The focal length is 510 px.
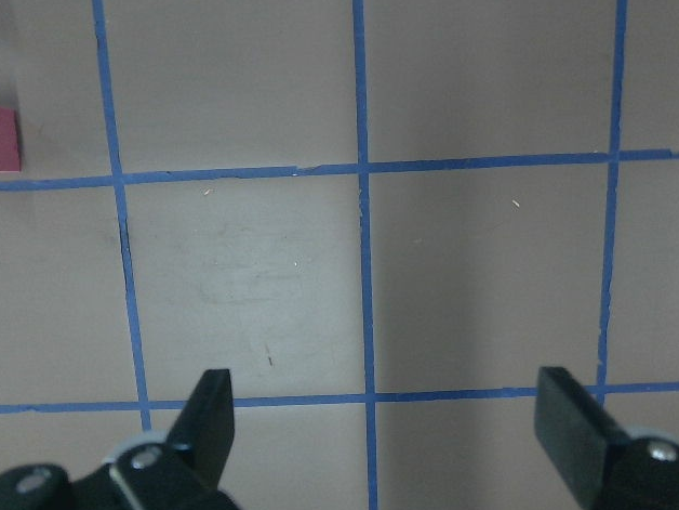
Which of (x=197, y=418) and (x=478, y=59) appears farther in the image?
(x=478, y=59)

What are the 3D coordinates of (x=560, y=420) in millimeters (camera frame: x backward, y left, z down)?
(-126, -55, 42)

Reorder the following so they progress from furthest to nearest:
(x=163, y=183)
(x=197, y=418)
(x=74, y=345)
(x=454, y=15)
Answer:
(x=74, y=345)
(x=163, y=183)
(x=454, y=15)
(x=197, y=418)

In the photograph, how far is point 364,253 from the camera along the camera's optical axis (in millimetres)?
501

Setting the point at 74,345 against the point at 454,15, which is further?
the point at 74,345

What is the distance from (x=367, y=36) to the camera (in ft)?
1.525

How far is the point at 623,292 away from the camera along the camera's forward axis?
0.501m

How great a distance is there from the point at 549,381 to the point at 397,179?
37.0 centimetres

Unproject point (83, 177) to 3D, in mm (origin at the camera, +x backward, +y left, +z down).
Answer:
(-496, 249, -76)

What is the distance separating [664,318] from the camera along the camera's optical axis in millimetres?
505

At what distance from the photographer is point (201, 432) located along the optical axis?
116mm

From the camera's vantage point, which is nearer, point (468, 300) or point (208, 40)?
point (208, 40)

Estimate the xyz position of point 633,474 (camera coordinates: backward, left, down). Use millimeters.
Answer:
(-91, -54, 40)

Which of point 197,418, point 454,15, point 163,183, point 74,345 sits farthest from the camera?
point 74,345

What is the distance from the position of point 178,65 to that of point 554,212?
38.4cm

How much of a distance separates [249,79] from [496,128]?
0.238 metres

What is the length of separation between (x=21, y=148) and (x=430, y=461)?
0.522m

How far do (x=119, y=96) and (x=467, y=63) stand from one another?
32.9cm

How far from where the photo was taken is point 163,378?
0.532 metres

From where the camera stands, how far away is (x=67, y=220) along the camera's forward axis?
1.655 ft

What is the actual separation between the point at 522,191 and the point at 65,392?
513 mm

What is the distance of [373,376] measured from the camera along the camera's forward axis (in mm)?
524

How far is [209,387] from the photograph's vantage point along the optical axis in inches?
5.18
